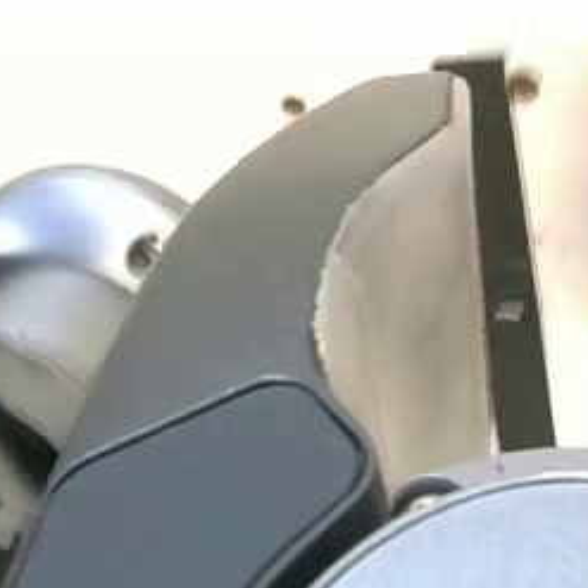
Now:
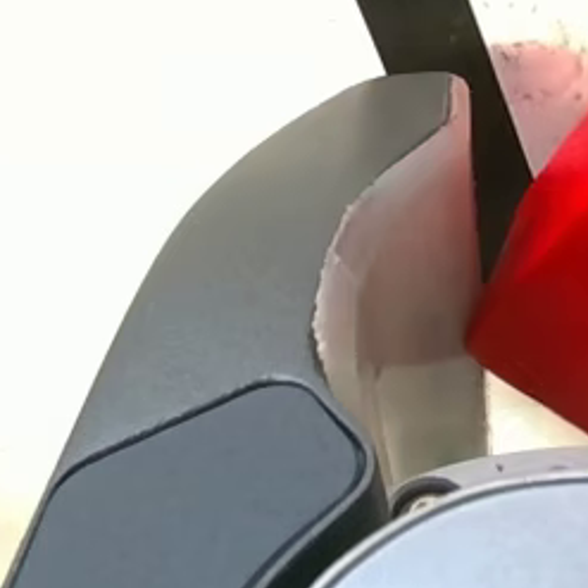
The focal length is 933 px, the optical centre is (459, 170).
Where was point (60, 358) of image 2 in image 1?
out of view
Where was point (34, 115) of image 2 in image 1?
out of view
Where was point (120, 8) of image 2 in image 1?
out of view
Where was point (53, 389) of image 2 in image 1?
out of view
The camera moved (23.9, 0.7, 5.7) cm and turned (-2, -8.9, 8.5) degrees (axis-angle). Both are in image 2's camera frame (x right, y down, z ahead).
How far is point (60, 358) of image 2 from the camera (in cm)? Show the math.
In image 1: out of view, so can't triangulate
Depth by eye: about 21.3 cm
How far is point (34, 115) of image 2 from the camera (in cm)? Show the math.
In image 1: out of view, so can't triangulate
Depth by eye: about 17.8 cm
